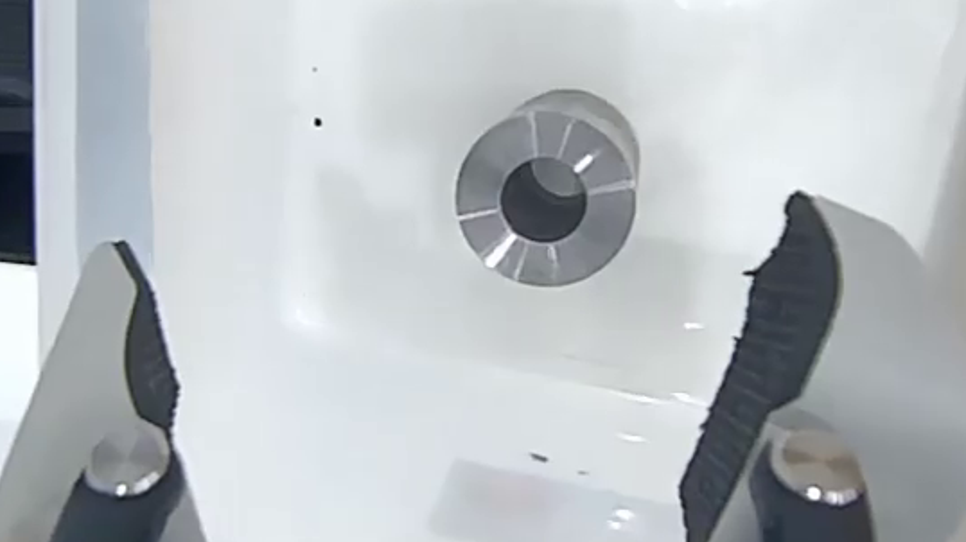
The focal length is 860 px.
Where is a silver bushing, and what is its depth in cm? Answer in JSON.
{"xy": [544, 209], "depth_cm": 17.9}
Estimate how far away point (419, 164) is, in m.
0.23
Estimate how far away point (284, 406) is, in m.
0.25
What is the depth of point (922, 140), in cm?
20.0
